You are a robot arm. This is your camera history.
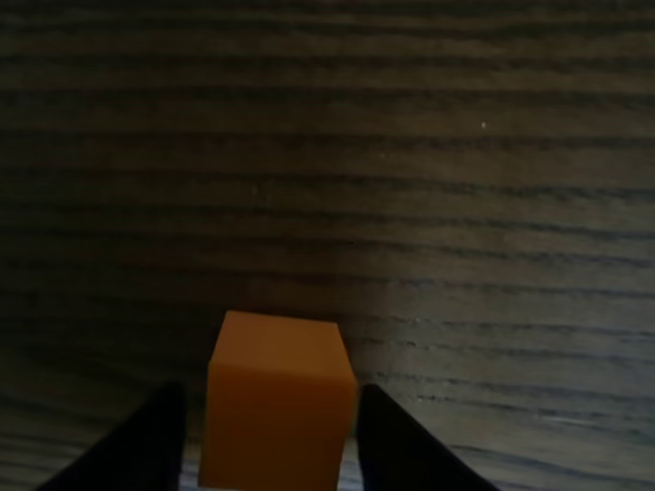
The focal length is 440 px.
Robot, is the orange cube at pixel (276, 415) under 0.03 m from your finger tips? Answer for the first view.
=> Yes
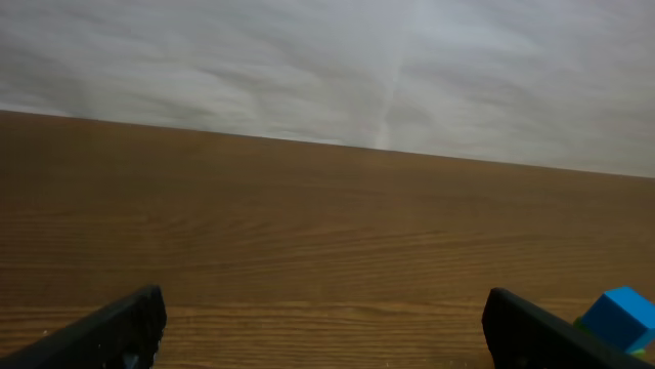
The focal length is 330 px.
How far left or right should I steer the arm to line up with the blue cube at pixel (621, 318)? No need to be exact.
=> 0.19 m right
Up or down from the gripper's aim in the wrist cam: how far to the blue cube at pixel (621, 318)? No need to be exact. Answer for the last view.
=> 0.09 m down
